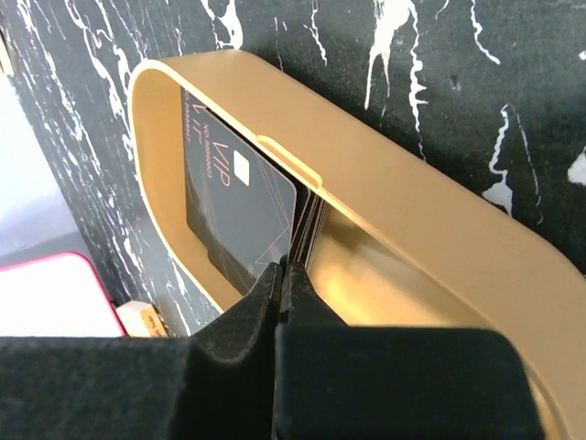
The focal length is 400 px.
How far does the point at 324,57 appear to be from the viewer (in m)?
0.137

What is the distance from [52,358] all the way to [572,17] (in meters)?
0.108

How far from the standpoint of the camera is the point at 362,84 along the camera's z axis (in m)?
0.130

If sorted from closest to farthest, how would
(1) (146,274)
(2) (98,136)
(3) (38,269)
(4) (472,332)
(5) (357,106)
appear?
(4) (472,332) → (5) (357,106) → (2) (98,136) → (1) (146,274) → (3) (38,269)

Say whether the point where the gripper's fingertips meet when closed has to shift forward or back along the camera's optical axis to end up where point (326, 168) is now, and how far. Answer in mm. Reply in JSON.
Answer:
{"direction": "back", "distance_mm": 44}

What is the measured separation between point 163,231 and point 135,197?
176 mm

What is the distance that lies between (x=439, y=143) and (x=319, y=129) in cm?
3.6

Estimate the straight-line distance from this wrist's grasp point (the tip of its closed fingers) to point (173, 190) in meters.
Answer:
0.080

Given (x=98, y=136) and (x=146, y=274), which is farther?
(x=146, y=274)

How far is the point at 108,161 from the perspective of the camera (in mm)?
376

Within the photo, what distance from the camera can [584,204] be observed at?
9.4 centimetres

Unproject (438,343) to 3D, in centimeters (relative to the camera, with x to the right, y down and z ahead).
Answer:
(1.2, 1.0, 3.2)

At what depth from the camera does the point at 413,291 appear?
0.478 feet

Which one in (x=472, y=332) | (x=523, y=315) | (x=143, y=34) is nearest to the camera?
(x=472, y=332)

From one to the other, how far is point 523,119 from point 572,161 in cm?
1.5

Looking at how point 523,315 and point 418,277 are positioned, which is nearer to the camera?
point 523,315

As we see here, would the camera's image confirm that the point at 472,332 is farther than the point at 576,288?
No

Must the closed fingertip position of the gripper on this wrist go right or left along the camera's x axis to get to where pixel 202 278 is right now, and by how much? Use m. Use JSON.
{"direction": "left", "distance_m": 0.040}

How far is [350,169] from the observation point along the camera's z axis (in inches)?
4.23

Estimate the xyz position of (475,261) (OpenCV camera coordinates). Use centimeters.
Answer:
(4.2, 1.0, 9.0)

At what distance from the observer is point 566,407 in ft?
0.250

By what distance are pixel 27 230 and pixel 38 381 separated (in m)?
0.735

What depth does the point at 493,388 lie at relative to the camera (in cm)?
3.0

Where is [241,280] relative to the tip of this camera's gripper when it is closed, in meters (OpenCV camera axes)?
(-0.020, 0.009, 0.035)

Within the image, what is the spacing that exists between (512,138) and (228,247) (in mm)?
123

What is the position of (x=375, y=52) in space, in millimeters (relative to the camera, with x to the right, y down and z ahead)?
(26, -51, 121)

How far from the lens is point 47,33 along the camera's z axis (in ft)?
1.176
